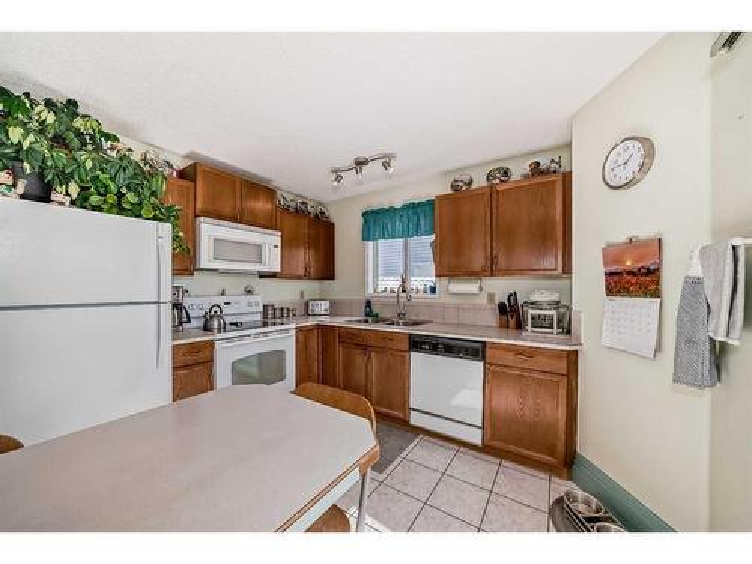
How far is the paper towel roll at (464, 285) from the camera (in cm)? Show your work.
Edge pixels: (447, 286), (482, 286)
Physical size ≈ 33.0 cm
Apparent size = 482 - 447 = 35 px
Focal length ≈ 280 px
Distance = focal length * physical size / apparent size = 280 * 33.0 / 35 = 264.0 cm
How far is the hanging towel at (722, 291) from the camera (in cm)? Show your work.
Edge pixels: (731, 238), (720, 342)
Physical size ≈ 34.2 cm
Apparent size = sqrt((731 - 720)^2 + (342 - 238)^2) = 105 px
Distance = focal length * physical size / apparent size = 280 * 34.2 / 105 = 91.2 cm
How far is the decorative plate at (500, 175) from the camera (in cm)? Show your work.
Edge pixels: (485, 177), (512, 173)
Physical size ≈ 23.5 cm
Apparent size = sqrt((512 - 485)^2 + (177 - 173)^2) = 27 px
Distance = focal length * physical size / apparent size = 280 * 23.5 / 27 = 243.7 cm
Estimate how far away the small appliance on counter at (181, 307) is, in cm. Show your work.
Edge pixels: (178, 284), (182, 329)
Physical size ≈ 36.2 cm
Apparent size = sqrt((182 - 178)^2 + (329 - 284)^2) = 45 px
Distance = focal length * physical size / apparent size = 280 * 36.2 / 45 = 225.2 cm
